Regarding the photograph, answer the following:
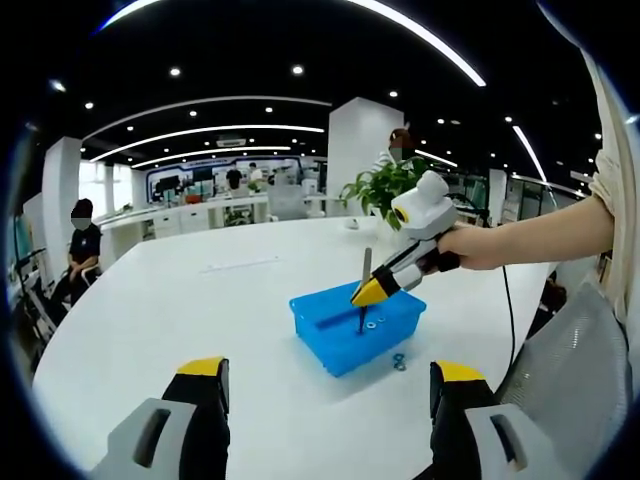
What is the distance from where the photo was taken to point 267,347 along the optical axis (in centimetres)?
26.6

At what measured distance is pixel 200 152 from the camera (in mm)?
3986

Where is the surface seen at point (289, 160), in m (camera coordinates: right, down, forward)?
(-1.048, -2.476, 4.758)

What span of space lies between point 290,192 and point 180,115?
3312mm

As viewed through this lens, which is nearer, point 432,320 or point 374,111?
point 432,320

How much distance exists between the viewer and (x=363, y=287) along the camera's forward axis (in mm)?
275

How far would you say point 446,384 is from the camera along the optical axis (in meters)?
0.07

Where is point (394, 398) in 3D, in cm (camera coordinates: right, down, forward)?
(7.0, 15.4, 19.1)

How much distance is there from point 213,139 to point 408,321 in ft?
18.82

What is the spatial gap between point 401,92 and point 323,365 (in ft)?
12.04

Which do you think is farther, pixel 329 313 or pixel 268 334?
pixel 329 313

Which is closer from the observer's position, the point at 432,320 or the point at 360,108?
the point at 432,320

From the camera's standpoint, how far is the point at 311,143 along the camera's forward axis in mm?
4755

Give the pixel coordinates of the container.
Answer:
(330, 335)

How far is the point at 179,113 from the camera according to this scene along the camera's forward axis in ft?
8.20

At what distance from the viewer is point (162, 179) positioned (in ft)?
11.55

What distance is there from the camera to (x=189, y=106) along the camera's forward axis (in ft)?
7.88

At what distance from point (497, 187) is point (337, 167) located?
454.9 cm
